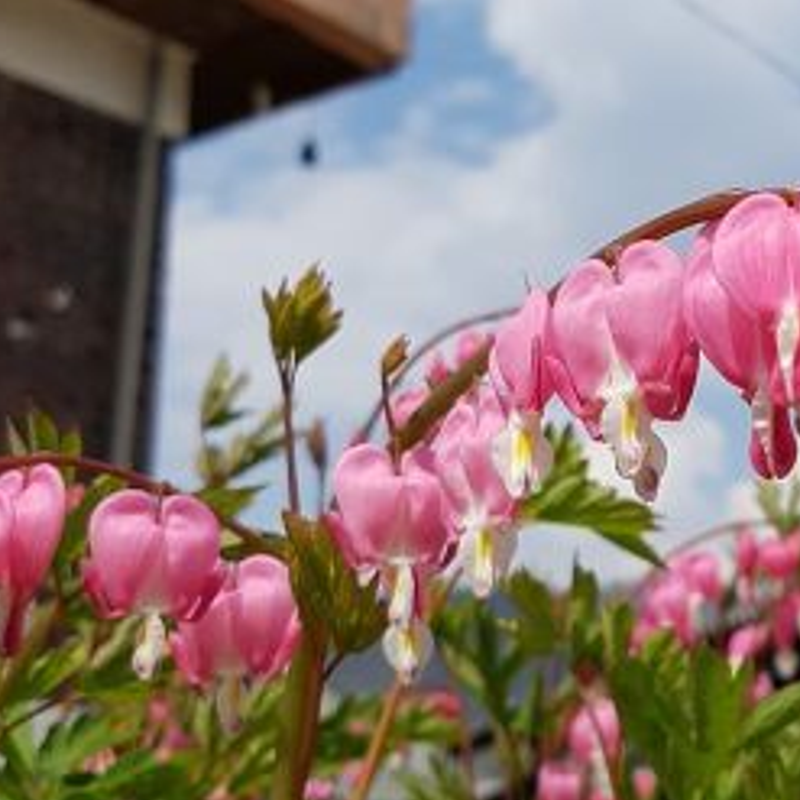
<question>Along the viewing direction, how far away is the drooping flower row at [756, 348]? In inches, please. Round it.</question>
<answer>13</answer>
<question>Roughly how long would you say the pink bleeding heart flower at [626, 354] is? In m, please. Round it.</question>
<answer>0.03</answer>
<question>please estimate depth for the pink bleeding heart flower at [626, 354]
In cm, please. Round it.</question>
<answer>35</answer>
